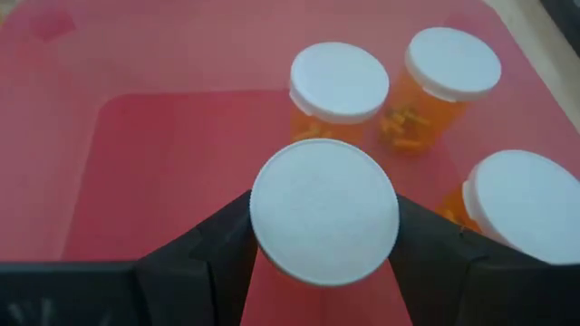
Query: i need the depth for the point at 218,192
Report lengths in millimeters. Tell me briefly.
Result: Estimated at 173mm.
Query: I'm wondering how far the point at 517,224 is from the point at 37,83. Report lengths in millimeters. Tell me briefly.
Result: That's roughly 244mm.
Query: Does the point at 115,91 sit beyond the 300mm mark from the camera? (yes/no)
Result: No.
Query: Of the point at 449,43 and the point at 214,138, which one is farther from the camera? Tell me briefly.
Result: The farther one is the point at 214,138.
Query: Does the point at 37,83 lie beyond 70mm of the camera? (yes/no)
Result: Yes.
